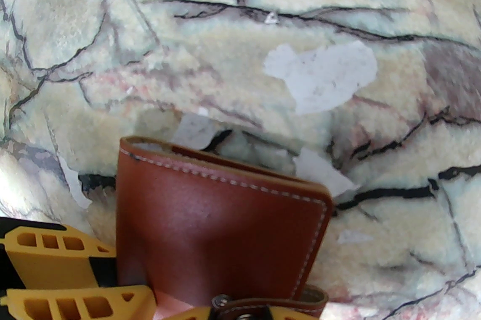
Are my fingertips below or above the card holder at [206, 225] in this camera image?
below
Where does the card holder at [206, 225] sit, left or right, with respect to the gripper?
left
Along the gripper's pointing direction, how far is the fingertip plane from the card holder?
8 millimetres
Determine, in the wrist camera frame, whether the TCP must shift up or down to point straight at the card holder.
up
